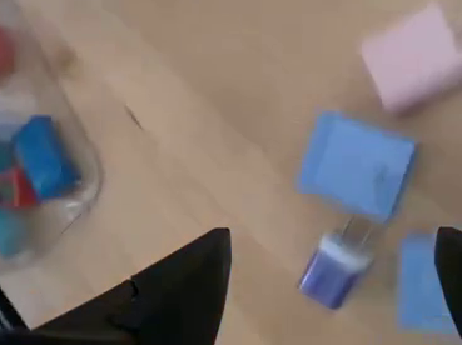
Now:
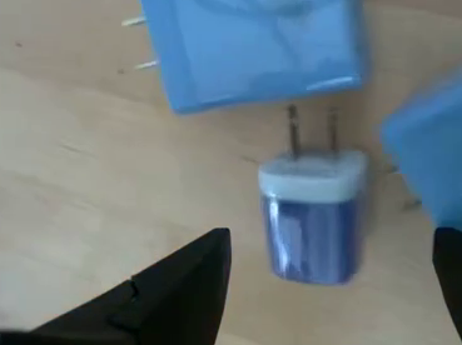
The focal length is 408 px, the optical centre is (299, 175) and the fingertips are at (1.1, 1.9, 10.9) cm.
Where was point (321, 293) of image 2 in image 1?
[315, 311]
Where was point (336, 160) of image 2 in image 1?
[360, 251]
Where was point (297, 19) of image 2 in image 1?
[377, 186]
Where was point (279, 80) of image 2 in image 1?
[354, 199]
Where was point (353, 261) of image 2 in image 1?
[342, 301]
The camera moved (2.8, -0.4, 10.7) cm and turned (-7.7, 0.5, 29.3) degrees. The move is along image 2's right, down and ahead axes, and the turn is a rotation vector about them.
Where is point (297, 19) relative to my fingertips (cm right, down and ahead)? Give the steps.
Match in image 1: (377, 186)
Lens distortion: small
With the camera's turn undone = (377, 186) rotated by (7.7, -0.5, -29.3) degrees = (356, 94)
Shift in y = 94 − 19 = 75 px
Pixels from centre = 94 − 175 = -81 px
Depth = (focal length × move down − pixels from centre × move ahead) ÷ shift = (408 × (-0.4) − (-81) × 10.7) ÷ 75 = (-163.2 − (-866.7)) ÷ 75 = 703.5 ÷ 75 = 9.4 cm
Right of the camera = (x − centre x) × depth ÷ focal length = (297 − 299) × 9.4 ÷ 408 = 0.0 cm
Down from the camera = (y − centre y) × depth ÷ focal length = (19 − 175) × 9.4 ÷ 408 = -3.6 cm
Offset = (right, down, depth) − fingertips = (0.0, -3.6, 9.4) − (1.1, 1.9, 10.9) = (-1.1, -5.5, -1.5) cm
Would closing now pinch that exact spot? no
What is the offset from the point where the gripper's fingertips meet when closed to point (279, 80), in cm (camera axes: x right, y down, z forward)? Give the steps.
Match in image 1: (354, 199)
Lens distortion: small
With the camera's turn undone = (354, 199) rotated by (7.7, -0.5, -29.3) degrees = (342, 117)
Shift in x = 342 − 279 = 63 px
Pixels from centre = 342 − 299 = 43 px
Depth = (focal length × move right − pixels from centre × move ahead) ÷ shift = (408 × 2.8 − 43 × 10.7) ÷ 63 = (1142.4 − 460.1) ÷ 63 = 682.3 ÷ 63 = 10.8 cm
Right of the camera = (x − centre x) × depth ÷ focal length = (279 − 299) × 10.8 ÷ 408 = -0.5 cm
Down from the camera = (y − centre y) × depth ÷ focal length = (80 − 175) × 10.8 ÷ 408 = -2.5 cm
Offset = (right, down, depth) − fingertips = (-0.5, -2.5, 10.8) − (1.1, 1.9, 10.9) = (-1.6, -4.4, -0.1) cm
Would closing now pinch that exact spot? no
